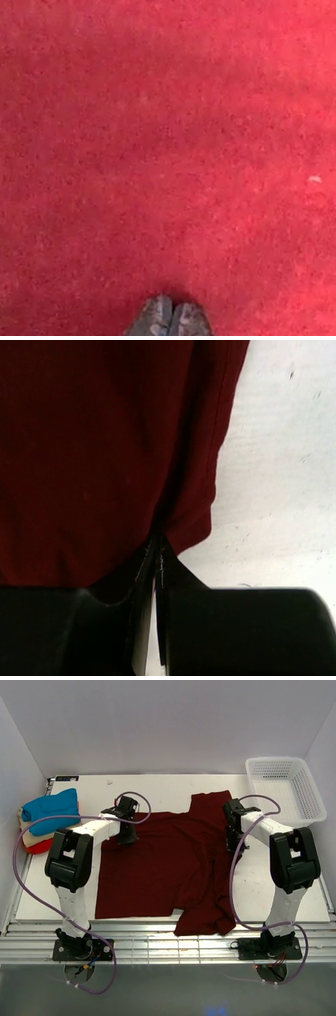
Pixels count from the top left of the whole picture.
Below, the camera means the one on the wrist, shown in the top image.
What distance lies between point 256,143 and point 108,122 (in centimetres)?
3.0

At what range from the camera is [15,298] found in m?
0.142

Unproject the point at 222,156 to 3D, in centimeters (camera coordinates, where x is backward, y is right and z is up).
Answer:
(-13.2, 1.1, 0.2)

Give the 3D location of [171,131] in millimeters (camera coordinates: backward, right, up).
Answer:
(-131, 1, 7)

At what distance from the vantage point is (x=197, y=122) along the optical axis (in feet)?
0.427

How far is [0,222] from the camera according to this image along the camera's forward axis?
0.138 m

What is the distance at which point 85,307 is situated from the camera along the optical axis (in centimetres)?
14.2

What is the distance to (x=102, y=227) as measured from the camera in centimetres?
13.7

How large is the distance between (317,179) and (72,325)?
0.063 meters

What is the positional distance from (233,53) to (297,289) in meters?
0.053

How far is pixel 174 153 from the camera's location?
13.2cm

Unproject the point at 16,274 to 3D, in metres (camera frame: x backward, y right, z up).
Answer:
(-0.141, -0.033, -0.023)

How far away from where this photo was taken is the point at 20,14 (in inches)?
4.95

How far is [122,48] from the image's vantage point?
0.416ft

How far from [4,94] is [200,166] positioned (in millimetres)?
41

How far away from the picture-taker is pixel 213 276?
0.456 ft
